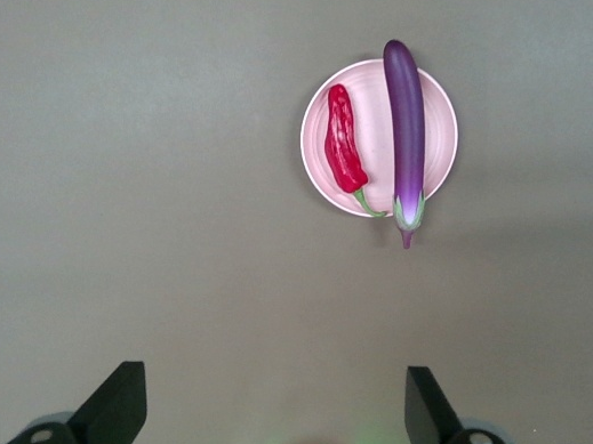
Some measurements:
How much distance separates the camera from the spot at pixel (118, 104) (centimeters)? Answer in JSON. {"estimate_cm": 60.3}
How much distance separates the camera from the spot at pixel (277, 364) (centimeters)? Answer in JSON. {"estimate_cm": 67.4}
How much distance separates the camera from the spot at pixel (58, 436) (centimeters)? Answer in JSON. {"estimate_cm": 10.5}
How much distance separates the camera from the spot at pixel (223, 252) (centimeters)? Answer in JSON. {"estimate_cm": 63.9}
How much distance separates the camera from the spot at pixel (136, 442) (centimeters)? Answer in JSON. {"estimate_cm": 72.6}
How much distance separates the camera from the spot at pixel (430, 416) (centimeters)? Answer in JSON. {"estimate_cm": 11.9}
